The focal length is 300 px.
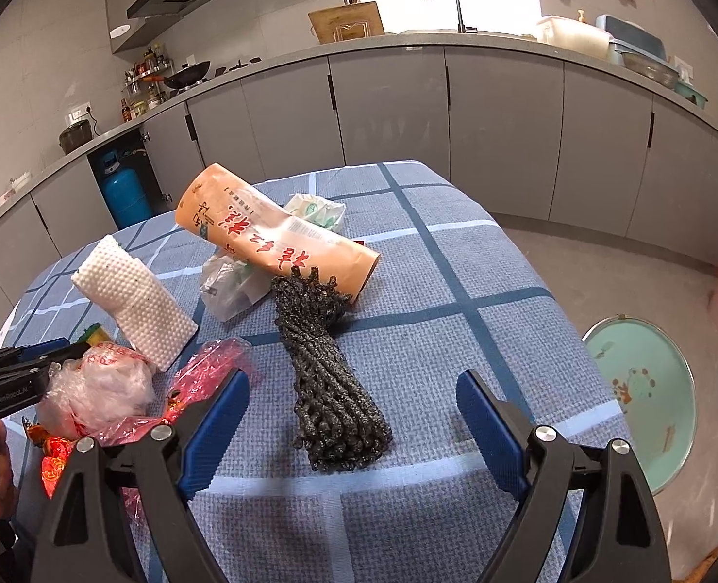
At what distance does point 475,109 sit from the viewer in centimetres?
85.0

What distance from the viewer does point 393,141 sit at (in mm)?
1038

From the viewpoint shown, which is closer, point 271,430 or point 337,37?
point 271,430

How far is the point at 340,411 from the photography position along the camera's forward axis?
0.397ft

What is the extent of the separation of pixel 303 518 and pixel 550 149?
1.20 metres

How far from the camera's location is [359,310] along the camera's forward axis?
0.699ft

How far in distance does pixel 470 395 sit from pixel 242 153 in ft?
4.90

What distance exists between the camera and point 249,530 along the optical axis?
10.4cm

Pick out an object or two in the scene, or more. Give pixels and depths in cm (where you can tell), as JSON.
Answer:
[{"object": "green round tray", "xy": [642, 397]}, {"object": "blue gas cylinder", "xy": [123, 193], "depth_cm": 134.5}, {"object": "cloth", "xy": [132, 290], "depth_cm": 16.6}, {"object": "bag", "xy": [98, 386]}, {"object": "sleeve", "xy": [273, 226], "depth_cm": 21.6}]

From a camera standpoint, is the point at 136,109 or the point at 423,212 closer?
the point at 423,212

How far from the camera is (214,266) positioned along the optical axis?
20.1 cm

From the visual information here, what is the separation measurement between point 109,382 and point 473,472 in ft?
0.69

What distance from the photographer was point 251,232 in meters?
0.20

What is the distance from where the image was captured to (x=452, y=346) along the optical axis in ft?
0.58

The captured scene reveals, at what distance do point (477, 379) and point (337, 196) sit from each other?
309mm

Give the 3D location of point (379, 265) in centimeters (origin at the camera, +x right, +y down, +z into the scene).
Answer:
(1.7, -2.2, 24.8)

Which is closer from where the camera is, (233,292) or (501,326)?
(501,326)

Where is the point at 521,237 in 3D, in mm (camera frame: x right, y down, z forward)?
(662, -218, 1078)
